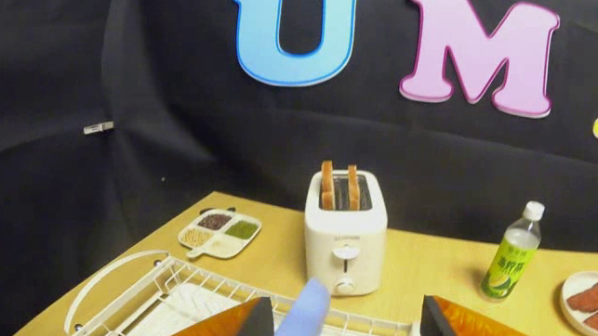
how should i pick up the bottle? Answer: grip it gently around the middle and keep it upright.
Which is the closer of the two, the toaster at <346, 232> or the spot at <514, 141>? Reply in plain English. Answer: The nearer to the camera, of the toaster at <346, 232> and the spot at <514, 141>, is the toaster at <346, 232>.
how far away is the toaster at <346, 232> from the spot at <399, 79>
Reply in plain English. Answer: The distance of the spot at <399, 79> from the toaster at <346, 232> is about 38.6 centimeters.
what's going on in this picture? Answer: a robot or hand-held gripper is over a table with a white toaster holding two slices of bread, a white wire rack, a divided dish, a bottle and a plate of food, with big letters on a black backdrop behind.
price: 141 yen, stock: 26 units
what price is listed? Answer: 141 yen
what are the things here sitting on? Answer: they're on a light wood-coloured table in front of a black backdrop.
